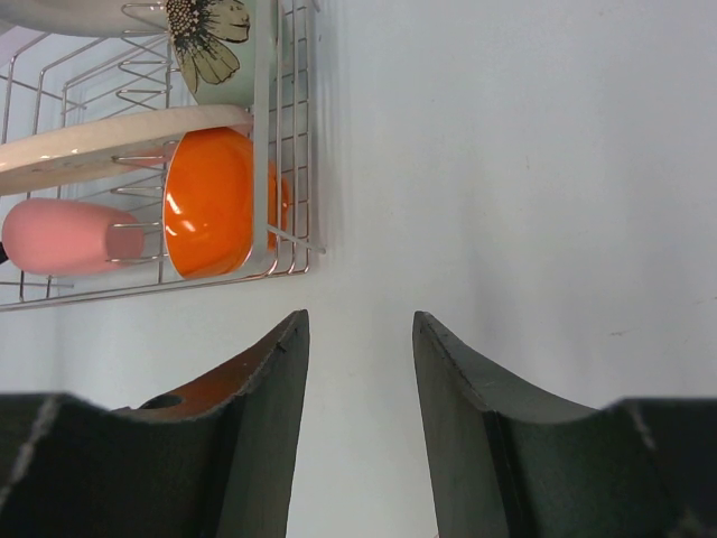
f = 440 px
If the camera had to dodge the orange bowl at (207, 215), which way should it dodge, left or right? Answer in JSON. Answer: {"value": "right"}
If the gripper swept sideways toward the pink cup, which of its sides, right or left, would the gripper reach first, as seen from the camera? Answer in JSON. Answer: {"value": "right"}
